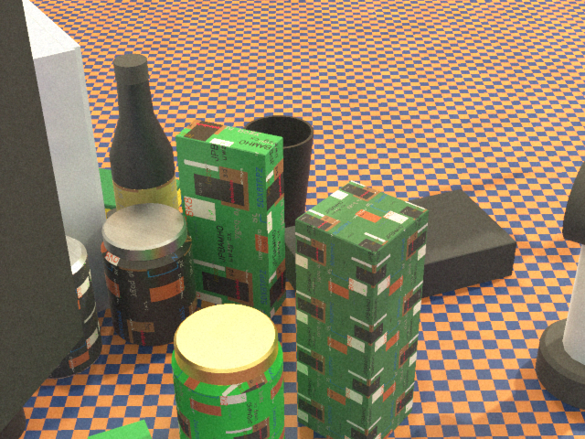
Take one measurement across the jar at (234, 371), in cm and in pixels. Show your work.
Physical size ≈ 7.7 cm
Endpoints: (173, 373), (283, 371)
Size in pixels = √((283 - 173)² + (373 - 371)²) = 110 px
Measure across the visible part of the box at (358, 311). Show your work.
Physical size ≈ 9.5 cm
Endpoints: (296, 306), (418, 316)
Size in pixels = √((418 - 296)² + (316 - 306)²) = 122 px
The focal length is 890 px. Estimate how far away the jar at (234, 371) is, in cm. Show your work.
Depth = focal length · physical size / size in pixels = 890 · 7.7 / 110 = 62.3 cm
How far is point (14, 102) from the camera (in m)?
0.573
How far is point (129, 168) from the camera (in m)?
0.819
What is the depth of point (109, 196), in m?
0.989
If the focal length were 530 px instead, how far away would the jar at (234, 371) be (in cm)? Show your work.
Depth = focal length · physical size / size in pixels = 530 · 7.7 / 110 = 37.1 cm
